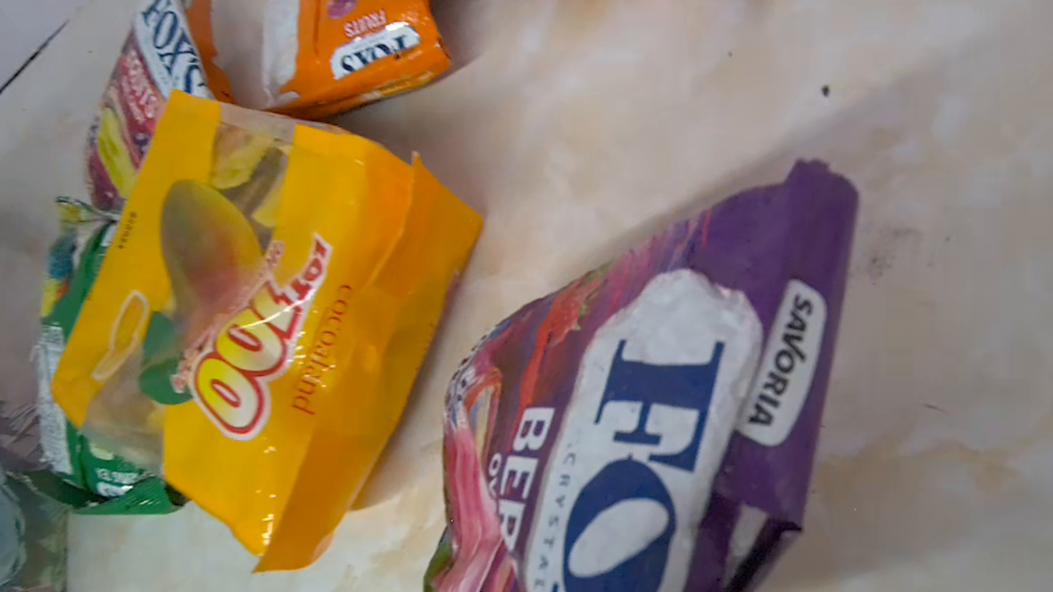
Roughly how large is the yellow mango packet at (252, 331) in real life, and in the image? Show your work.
Physical size ≈ 12.3 cm
Opposite edges: (183, 492), (339, 130)
Apparent size = sqrt((339 - 183)^2 + (492 - 130)^2) = 394 px
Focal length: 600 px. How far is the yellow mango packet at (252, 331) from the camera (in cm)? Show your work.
Depth = focal length * physical size / apparent size = 600 * 12.3 / 394 = 18.7 cm
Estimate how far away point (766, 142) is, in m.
0.192
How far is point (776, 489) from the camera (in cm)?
9.0
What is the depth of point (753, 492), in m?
0.089
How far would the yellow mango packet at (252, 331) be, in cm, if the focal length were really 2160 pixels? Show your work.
Depth = focal length * physical size / apparent size = 2160 * 12.3 / 394 = 67.4 cm
